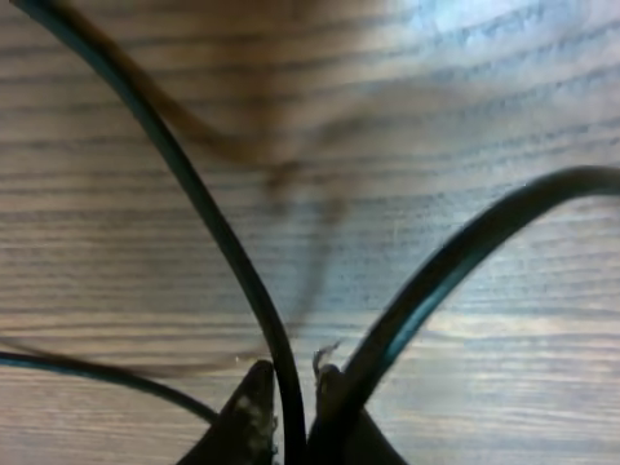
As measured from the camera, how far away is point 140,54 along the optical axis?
0.09 m

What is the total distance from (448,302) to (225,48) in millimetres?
92

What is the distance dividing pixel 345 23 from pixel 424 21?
0.051 feet

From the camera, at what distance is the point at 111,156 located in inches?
4.12

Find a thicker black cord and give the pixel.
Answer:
(492, 233)

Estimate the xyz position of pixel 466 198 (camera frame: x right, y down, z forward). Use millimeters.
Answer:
(39, -9, 106)

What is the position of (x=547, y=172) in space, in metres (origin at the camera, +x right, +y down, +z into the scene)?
(0.056, -0.014, 0.100)

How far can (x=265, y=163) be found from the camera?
10.3 centimetres

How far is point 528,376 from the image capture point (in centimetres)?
14.3

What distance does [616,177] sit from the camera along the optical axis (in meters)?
0.10

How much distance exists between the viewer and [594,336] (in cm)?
13.0

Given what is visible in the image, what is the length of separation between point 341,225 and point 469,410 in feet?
0.31

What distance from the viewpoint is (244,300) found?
13.1 centimetres

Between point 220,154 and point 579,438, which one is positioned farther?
point 579,438

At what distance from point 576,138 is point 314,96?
0.196ft

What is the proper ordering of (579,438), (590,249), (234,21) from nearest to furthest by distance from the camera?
(234,21) → (590,249) → (579,438)

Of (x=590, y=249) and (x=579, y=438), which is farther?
(x=579, y=438)

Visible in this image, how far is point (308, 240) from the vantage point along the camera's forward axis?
11.6 centimetres
